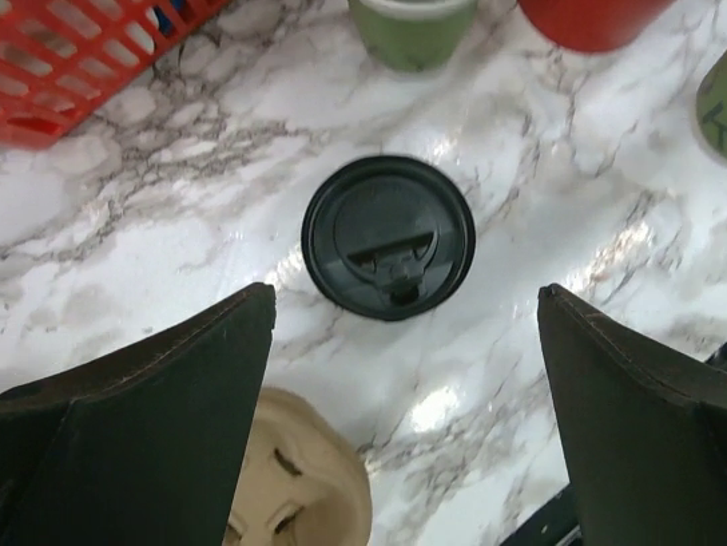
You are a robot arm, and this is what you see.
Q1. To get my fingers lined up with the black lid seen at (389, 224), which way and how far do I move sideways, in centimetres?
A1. left by 1.5

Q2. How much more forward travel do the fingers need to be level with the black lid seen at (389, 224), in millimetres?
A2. 111

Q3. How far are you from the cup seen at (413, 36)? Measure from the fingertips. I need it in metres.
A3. 0.178

